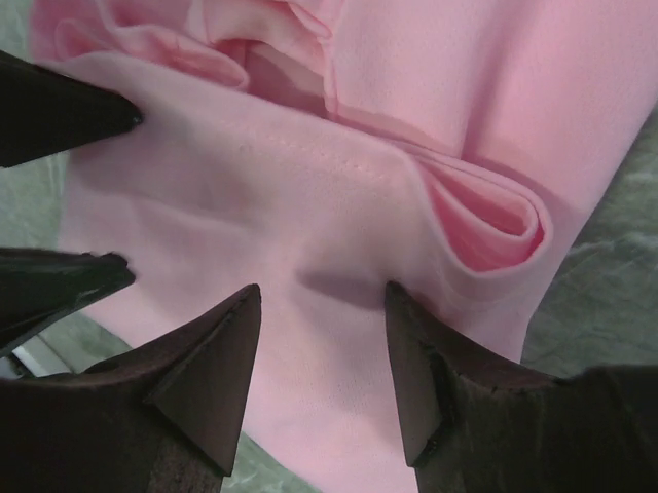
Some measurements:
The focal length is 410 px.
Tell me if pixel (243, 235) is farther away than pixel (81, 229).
nope

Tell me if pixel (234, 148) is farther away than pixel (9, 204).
nope

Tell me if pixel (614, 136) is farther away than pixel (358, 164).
nope

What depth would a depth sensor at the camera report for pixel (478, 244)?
4.3 inches

